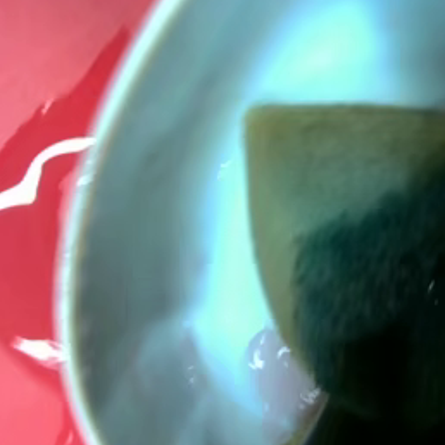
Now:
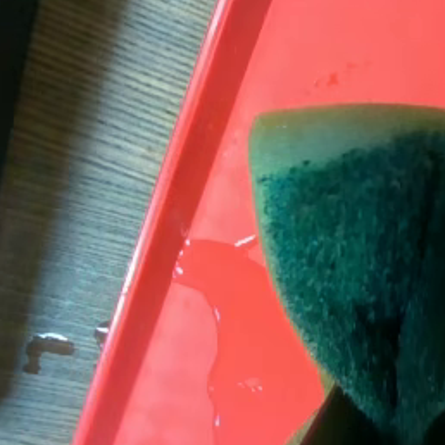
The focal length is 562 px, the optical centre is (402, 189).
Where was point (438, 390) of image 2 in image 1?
on the gripper
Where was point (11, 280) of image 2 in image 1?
out of view
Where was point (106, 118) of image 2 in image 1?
out of view
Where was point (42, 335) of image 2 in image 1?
out of view
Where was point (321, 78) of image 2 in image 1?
out of view
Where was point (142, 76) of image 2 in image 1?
out of view
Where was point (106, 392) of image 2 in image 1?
out of view
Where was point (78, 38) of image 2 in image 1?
out of view
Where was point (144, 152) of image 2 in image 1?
out of view
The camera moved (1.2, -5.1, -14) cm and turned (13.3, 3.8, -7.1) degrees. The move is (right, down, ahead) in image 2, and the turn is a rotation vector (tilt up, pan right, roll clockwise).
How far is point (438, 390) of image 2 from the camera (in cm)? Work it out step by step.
Match in image 1: it moves with the camera, so can't triangulate
Depth: about 7.1 cm
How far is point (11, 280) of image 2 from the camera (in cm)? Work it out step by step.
Match in image 1: out of view, so can't triangulate
Depth: about 19.8 cm
